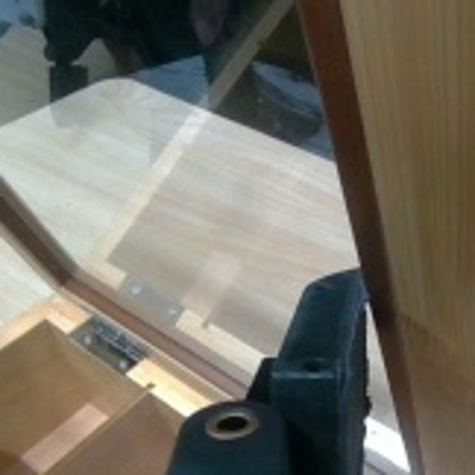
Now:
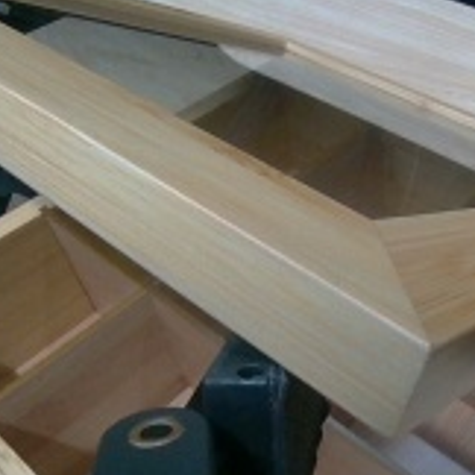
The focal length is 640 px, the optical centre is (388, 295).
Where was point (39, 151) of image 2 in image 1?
out of view
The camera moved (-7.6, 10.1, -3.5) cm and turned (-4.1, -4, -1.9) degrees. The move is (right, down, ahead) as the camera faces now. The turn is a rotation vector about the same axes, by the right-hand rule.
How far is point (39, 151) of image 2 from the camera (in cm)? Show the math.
In image 1: out of view, so can't triangulate
Estimated depth ≈ 10.0 cm
